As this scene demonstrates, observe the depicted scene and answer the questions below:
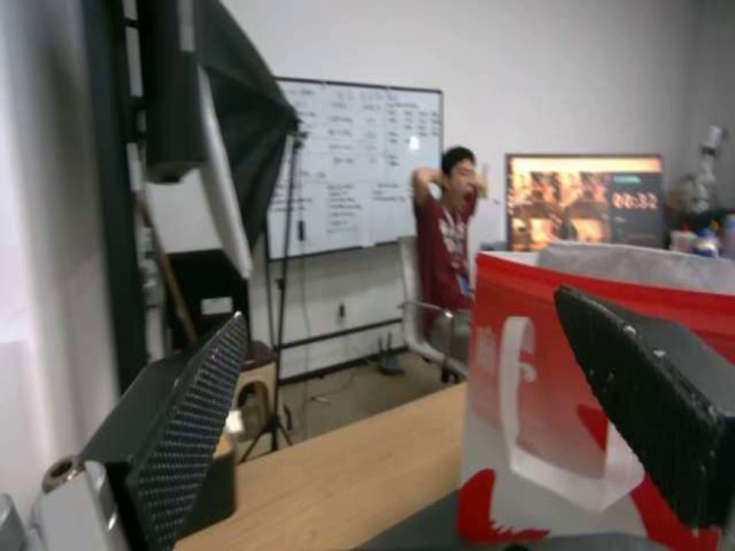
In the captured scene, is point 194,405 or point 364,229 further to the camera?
point 364,229

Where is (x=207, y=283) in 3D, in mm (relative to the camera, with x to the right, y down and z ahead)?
(-1016, 19, 2366)

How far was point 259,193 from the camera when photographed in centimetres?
117.9

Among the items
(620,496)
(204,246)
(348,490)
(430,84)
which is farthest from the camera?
(430,84)

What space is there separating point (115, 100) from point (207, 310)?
6.241 feet

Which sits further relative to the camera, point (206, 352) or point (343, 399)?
point (343, 399)

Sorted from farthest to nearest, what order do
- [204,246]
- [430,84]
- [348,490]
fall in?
[430,84] → [204,246] → [348,490]

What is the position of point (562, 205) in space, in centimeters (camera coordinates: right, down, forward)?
(76.5, -21.7, 144.3)

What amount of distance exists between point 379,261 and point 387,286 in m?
0.184

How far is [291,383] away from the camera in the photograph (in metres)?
2.829

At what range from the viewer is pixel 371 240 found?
276.7cm

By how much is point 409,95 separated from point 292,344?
164.6 cm

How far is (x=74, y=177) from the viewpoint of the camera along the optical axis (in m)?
0.654

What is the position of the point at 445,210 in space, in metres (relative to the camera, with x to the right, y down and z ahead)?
(0.425, -0.281, 2.005)

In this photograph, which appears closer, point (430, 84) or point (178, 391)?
point (178, 391)

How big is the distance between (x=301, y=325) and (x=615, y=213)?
2049 mm

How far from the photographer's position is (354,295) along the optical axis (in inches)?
117.24

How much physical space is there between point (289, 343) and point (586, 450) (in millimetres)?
2586

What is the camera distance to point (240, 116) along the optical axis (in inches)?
44.19

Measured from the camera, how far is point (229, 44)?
108.6 cm

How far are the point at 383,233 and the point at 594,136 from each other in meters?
2.613

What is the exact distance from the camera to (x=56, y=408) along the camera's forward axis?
51.4 centimetres

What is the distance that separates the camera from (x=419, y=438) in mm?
703
